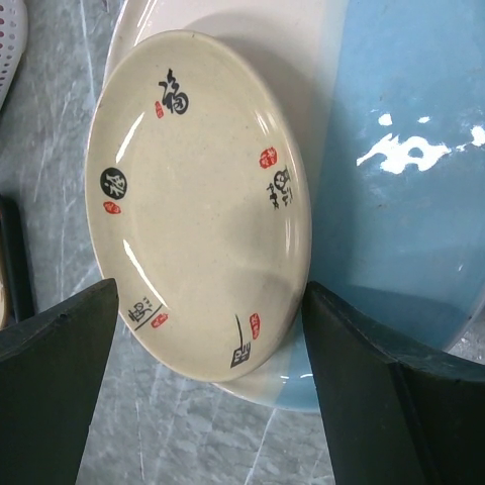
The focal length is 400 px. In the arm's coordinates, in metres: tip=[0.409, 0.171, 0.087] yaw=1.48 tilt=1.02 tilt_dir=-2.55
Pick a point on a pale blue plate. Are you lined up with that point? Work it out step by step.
Pale blue plate: pixel (419, 204)
Where the gripper would land if lowered straight down: (253, 278)
Offset right in the picture ≈ 0.064 m
Offset up in the picture ≈ 0.033 m
Picture right, in the arm's axes = (cos(yaw), sin(yaw)) = (cos(1.48), sin(1.48)) = (0.091, 0.996)
Picture up, in the arm's axes = (-sin(yaw), cos(yaw)) = (-0.996, 0.091)
Move = offset right * picture right + offset up * picture up = 0.064 * (0.091, 0.996) + 0.033 * (-0.996, 0.091) = (-0.027, 0.067) m
Goal = tip + move = (0.409, 0.171) + (-0.027, 0.067) = (0.382, 0.238) m
Length of the move = sqrt((-0.027)^2 + 0.067^2) = 0.072 m
Lined up (within 0.02 m)? 0.072 >= 0.02, so no
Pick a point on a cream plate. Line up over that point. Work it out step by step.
Cream plate: pixel (199, 206)
Where the gripper would land if lowered straight down: (253, 278)
Offset right in the picture ≈ -0.034 m
Offset up in the picture ≈ 0.028 m
Picture right, in the arm's axes = (cos(yaw), sin(yaw)) = (cos(1.48), sin(1.48)) = (0.091, 0.996)
Picture up, in the arm's axes = (-sin(yaw), cos(yaw)) = (-0.996, 0.091)
Move = offset right * picture right + offset up * picture up = -0.034 * (0.091, 0.996) + 0.028 * (-0.996, 0.091) = (-0.031, -0.031) m
Goal = tip + move = (0.409, 0.171) + (-0.031, -0.031) = (0.378, 0.140) m
Length of the move = sqrt((-0.031)^2 + (-0.031)^2) = 0.044 m
Already lined up (within 0.02 m)? 0.044 >= 0.02, so no
